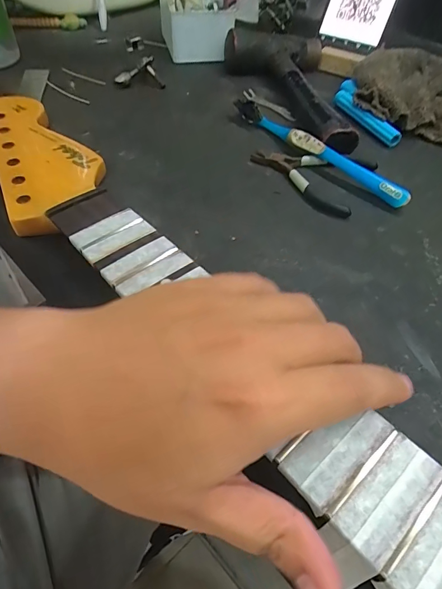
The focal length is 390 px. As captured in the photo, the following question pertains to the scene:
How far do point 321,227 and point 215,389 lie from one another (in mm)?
192

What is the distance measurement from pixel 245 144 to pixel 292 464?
28.8 cm

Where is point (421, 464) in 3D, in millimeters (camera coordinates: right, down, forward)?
(81, 69, 158)

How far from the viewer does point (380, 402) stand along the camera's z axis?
159 mm

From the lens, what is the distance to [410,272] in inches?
10.47

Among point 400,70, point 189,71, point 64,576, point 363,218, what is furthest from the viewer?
point 189,71

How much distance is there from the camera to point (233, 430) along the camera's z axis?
0.426 ft

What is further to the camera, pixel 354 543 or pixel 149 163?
pixel 149 163

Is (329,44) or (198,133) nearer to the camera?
(198,133)

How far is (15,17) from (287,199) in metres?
0.462

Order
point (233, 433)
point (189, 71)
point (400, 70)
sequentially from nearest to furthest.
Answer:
point (233, 433) → point (400, 70) → point (189, 71)

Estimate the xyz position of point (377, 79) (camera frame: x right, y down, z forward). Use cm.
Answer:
(15.0, -20.6, 37.7)

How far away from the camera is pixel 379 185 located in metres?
0.301

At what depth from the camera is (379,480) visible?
15.3 centimetres

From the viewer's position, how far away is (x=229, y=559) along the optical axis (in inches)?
30.09

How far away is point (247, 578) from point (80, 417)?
78.7cm

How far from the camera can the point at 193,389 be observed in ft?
0.441

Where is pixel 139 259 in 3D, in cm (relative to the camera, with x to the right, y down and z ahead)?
(-4.6, -2.0, 22.2)

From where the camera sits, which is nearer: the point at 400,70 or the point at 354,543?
the point at 354,543

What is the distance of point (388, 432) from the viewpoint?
0.546ft

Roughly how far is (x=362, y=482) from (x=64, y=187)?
0.868 ft

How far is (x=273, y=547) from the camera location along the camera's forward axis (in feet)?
0.440

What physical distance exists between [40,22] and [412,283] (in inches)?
21.61
